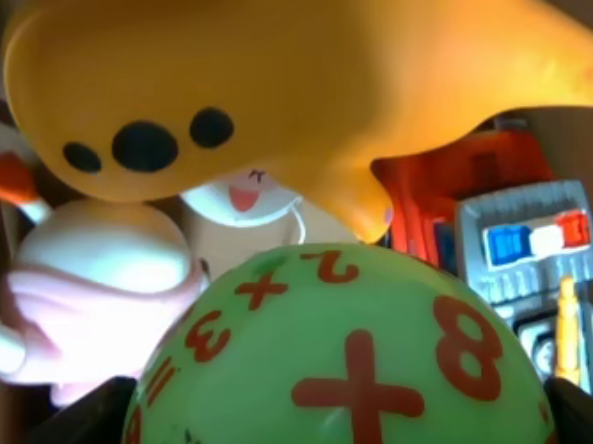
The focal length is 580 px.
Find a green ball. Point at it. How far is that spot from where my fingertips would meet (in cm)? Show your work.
Where the fingertips would meet: at (324, 410), depth ≈ 9.5 cm
Green ball: at (338, 402), depth ≈ 6.6 cm
Forward = object depth - fingertip depth = 6.6 - 9.5 = -2.9 cm
Right of the fingertips ≈ 0.2 cm
Down from the fingertips ≈ -1.1 cm
Distance = √(forward² + right² + down²) = √((-2.9)² + 0.2² + (-1.1)²) = 3.1 cm
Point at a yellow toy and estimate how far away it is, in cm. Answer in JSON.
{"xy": [302, 59], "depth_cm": 13.1}
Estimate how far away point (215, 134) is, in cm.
13.2
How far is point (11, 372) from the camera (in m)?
0.15
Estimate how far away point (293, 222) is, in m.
0.20
